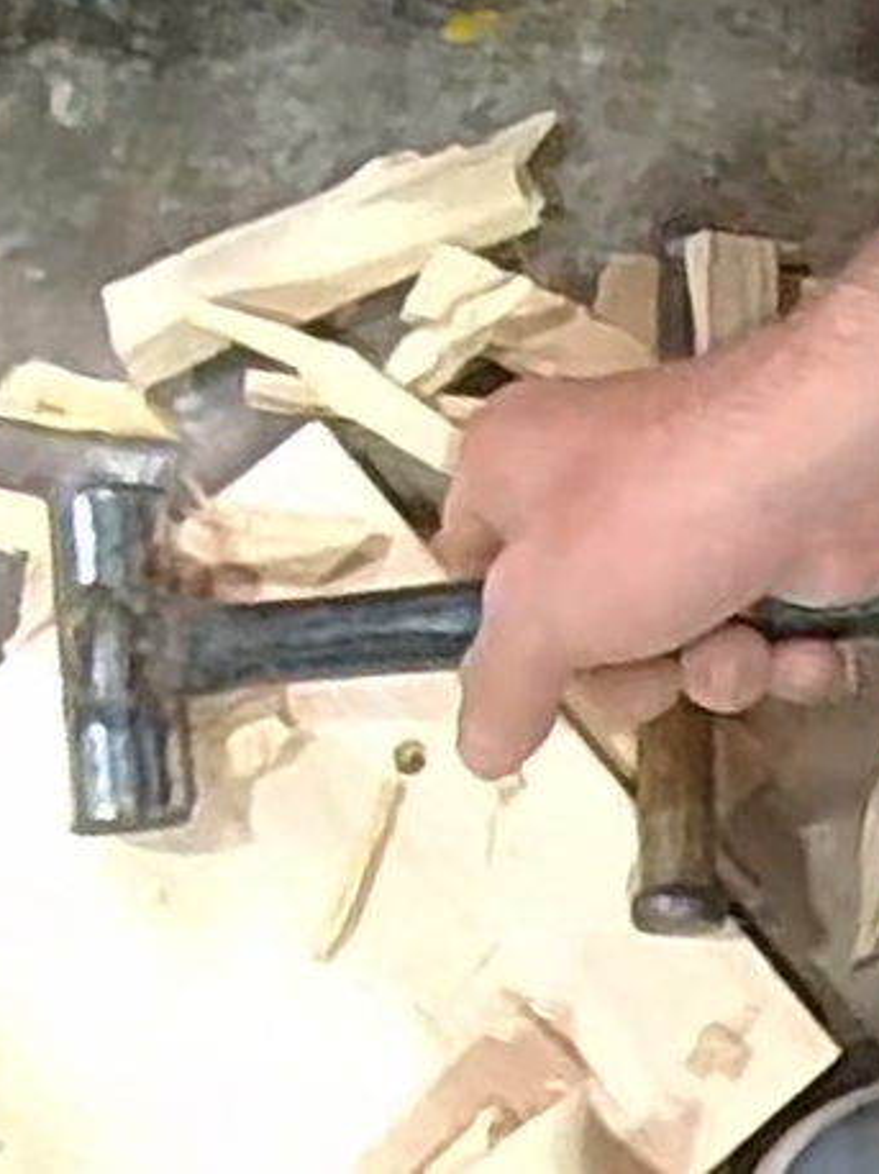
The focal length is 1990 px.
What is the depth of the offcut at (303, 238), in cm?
58.1
